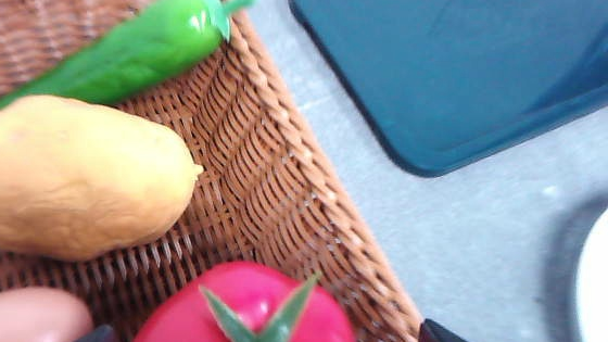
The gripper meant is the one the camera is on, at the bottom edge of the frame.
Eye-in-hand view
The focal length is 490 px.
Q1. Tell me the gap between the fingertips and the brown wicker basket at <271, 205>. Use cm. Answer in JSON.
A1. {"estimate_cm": 10.4}

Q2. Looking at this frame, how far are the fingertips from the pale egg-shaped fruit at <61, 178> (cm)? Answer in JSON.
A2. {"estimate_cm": 10.5}

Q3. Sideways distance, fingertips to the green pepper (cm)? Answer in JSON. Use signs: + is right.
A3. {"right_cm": -5.0}

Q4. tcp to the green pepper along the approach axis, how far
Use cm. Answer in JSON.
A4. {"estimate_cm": 12.3}

